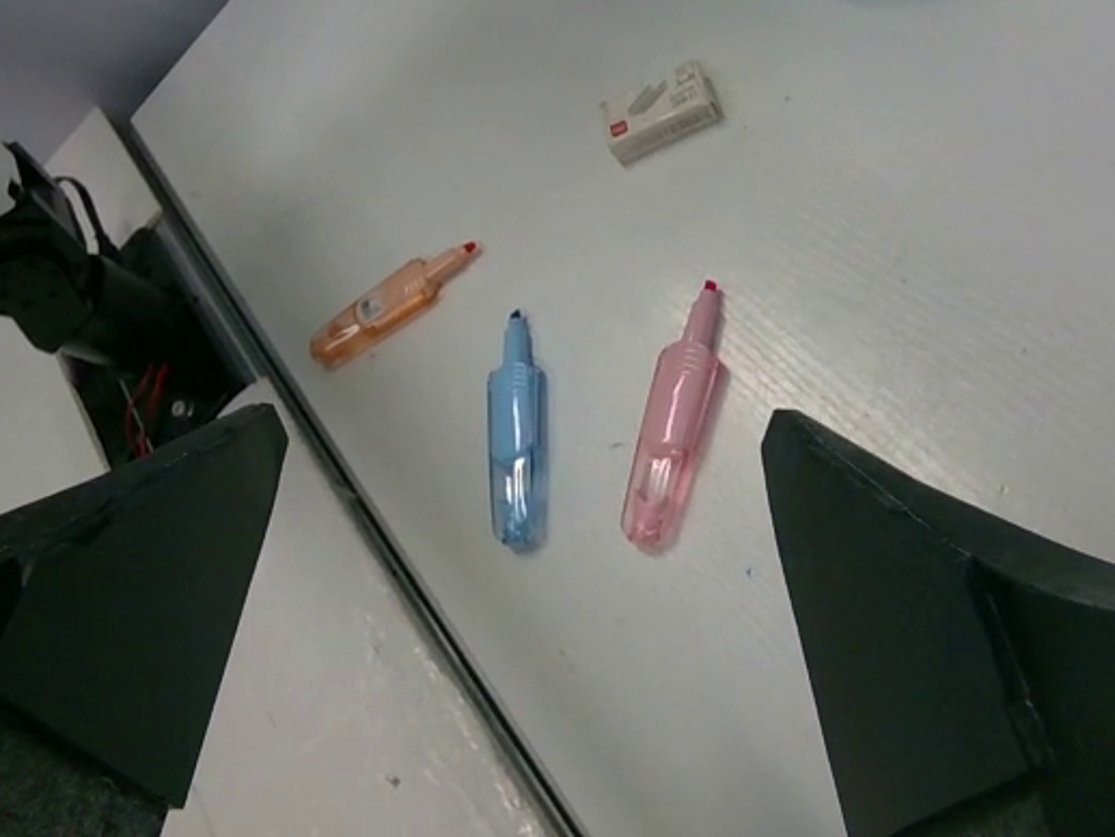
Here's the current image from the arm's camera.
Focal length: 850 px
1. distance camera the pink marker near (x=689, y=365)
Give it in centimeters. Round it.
It's roughly 35cm from the lens.
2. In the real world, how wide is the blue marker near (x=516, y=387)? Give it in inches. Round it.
Something like 1in.
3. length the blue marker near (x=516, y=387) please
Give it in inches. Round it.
Somewhere around 4in.
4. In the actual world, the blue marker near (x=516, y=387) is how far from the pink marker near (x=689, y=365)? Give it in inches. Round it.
3in
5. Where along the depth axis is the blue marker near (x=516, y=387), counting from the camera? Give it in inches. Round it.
Around 15in.
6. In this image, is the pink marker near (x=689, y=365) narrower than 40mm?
yes
